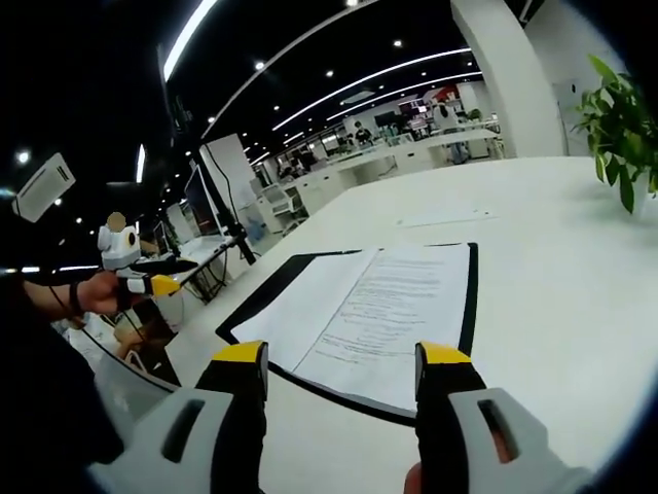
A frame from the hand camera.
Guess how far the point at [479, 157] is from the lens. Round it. The camera is 3.6 metres from the point at [479, 157].
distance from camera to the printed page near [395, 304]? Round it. The depth is 0.3 metres.
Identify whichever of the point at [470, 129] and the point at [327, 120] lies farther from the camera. The point at [327, 120].
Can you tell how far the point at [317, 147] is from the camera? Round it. Approximately 5.5 metres.
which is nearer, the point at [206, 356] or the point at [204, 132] The point at [206, 356] is closer to the camera.
